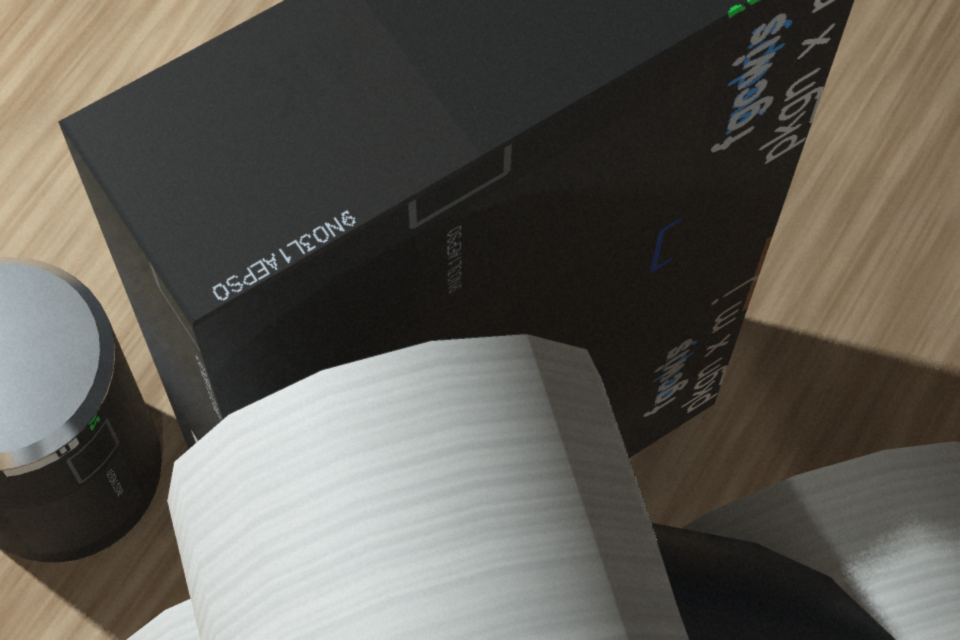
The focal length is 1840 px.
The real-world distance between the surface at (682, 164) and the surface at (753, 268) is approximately 119 mm.
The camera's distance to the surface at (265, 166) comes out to 396 mm.
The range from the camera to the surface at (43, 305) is 592 mm.
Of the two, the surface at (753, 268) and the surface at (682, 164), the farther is the surface at (753, 268).
